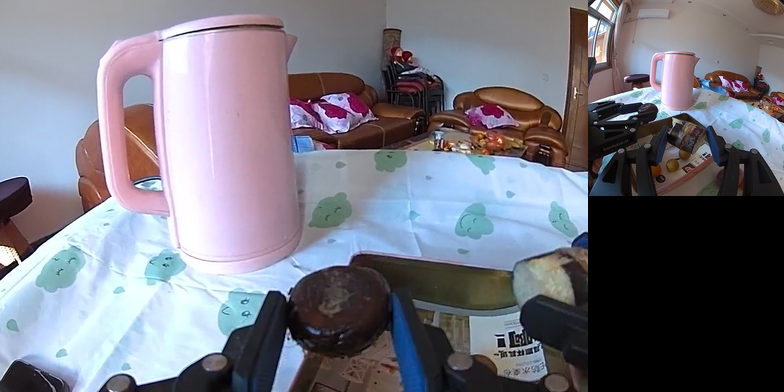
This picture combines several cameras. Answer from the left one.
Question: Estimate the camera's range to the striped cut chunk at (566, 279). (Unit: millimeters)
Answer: Depth: 98 millimeters.

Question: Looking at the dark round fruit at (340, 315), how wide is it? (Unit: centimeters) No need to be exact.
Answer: Close to 3 centimeters.

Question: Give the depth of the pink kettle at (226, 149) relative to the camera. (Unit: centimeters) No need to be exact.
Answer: Close to 26 centimeters.

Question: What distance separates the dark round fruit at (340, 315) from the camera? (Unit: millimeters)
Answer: Close to 106 millimeters.

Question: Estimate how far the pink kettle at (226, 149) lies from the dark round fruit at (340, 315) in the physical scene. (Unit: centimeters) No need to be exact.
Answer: Close to 20 centimeters.

